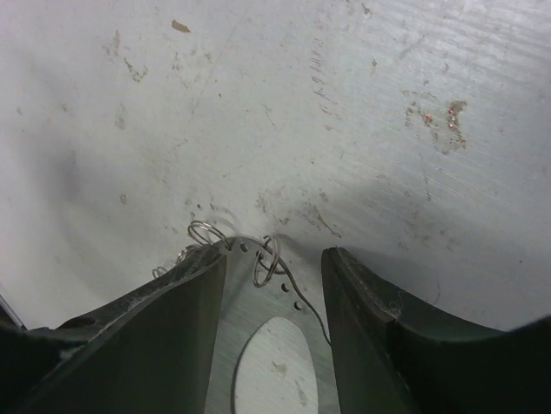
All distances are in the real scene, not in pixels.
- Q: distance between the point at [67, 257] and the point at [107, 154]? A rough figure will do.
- approximately 119 mm
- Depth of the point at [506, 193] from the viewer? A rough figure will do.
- approximately 111 mm
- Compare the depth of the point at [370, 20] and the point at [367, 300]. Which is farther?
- the point at [370, 20]
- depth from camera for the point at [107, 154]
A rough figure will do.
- approximately 233 mm
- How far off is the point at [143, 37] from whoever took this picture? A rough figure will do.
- approximately 189 mm
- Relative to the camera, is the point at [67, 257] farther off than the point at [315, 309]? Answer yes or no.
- yes
